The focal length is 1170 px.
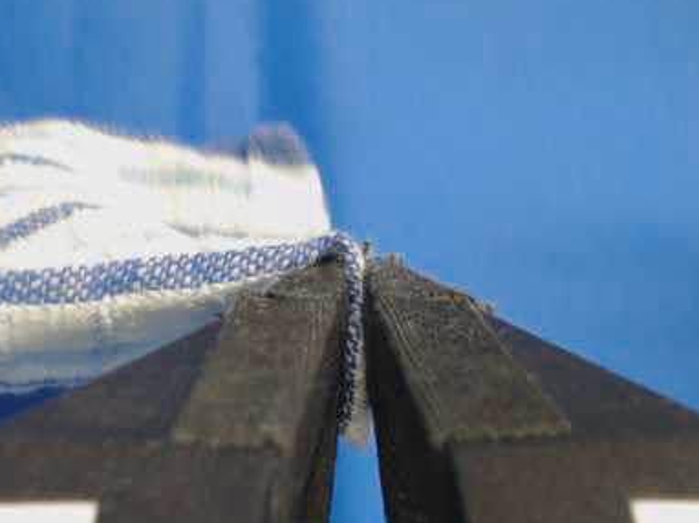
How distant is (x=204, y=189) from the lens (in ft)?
0.823

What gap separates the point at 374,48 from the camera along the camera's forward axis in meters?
0.281

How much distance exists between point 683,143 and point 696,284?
3.7 centimetres

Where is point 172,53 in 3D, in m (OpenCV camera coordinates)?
(-0.041, -0.049, 0.271)

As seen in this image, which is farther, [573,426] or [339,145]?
[339,145]

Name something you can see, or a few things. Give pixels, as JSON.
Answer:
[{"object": "blue-striped hem", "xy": [354, 309]}]

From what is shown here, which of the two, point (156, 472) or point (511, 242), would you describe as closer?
point (156, 472)

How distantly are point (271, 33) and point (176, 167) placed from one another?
0.046 meters

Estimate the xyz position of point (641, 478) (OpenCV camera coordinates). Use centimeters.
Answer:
(1.9, 1.4, 7.7)

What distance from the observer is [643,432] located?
0.270 ft

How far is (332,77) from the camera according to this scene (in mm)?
276

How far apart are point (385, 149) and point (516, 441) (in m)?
0.195

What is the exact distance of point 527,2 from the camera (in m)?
0.293

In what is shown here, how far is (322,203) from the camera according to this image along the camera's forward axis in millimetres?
263

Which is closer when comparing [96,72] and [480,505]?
[480,505]

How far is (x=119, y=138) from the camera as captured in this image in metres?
0.258

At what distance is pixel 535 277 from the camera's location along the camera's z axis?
0.269m

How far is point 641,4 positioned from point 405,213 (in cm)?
8.8
